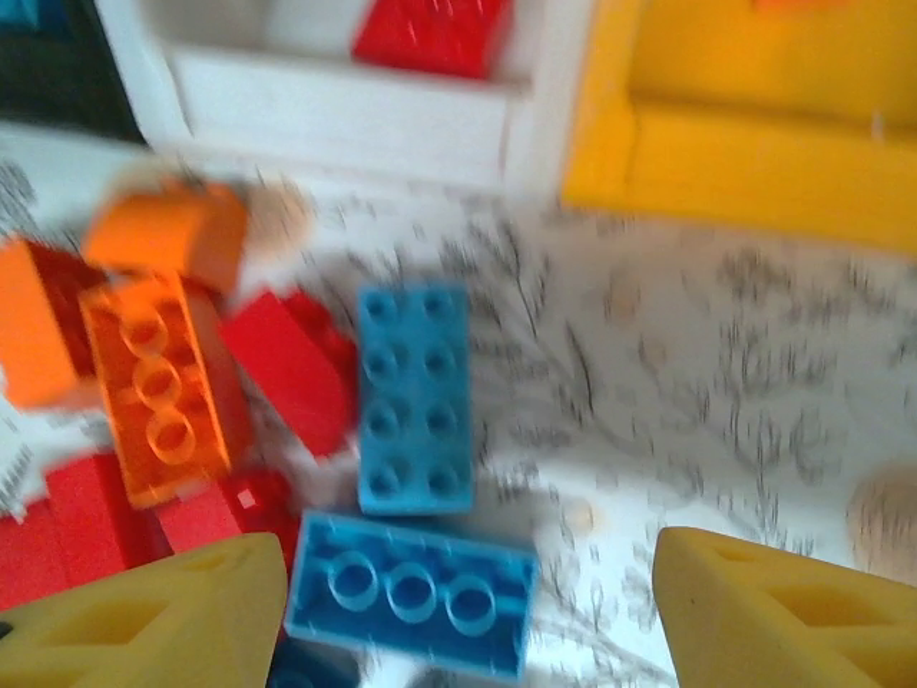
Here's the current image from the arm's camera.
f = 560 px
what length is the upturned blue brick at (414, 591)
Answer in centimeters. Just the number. 6.3
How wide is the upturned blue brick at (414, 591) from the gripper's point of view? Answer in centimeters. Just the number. 3.3
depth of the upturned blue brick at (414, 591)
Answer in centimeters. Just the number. 15.0
